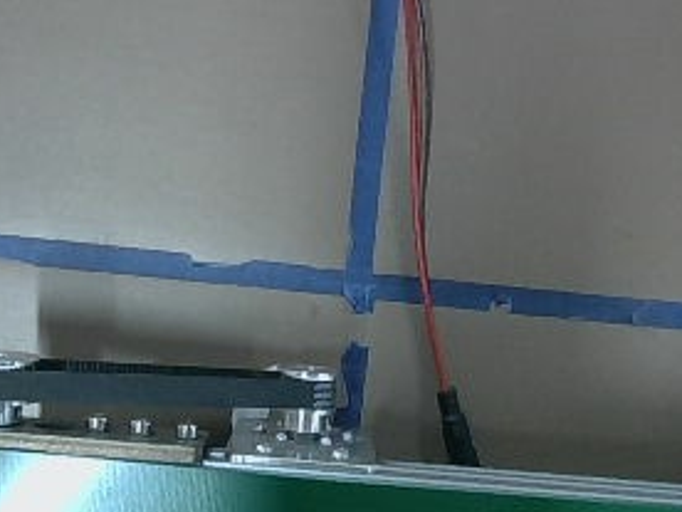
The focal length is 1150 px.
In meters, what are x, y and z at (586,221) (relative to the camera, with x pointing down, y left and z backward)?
(-0.012, -0.090, -0.423)

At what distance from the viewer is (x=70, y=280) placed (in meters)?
0.420

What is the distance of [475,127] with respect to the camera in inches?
16.56

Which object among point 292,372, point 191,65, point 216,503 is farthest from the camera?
point 191,65

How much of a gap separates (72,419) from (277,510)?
0.073m

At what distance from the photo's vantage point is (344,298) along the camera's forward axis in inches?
16.64

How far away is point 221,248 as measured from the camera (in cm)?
42.1

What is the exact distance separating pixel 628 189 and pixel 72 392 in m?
0.211

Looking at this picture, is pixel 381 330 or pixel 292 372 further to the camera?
pixel 381 330

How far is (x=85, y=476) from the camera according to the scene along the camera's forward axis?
349mm

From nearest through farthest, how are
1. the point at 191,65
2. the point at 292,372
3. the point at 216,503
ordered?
the point at 216,503
the point at 292,372
the point at 191,65

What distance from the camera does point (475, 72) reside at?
42.0 centimetres

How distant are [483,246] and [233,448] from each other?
0.407 feet

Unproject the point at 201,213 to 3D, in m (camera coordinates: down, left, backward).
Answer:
(-0.015, 0.051, -0.420)

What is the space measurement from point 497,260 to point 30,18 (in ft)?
0.617

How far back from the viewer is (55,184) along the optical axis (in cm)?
41.8

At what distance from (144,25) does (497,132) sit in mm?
131

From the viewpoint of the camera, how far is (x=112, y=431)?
360 millimetres

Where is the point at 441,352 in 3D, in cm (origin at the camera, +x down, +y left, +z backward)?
(3.6, -3.7, -42.3)

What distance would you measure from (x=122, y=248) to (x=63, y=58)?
70mm

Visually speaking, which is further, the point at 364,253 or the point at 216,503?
the point at 364,253

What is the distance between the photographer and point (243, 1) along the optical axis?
0.416 m

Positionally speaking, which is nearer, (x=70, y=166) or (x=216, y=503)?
(x=216, y=503)
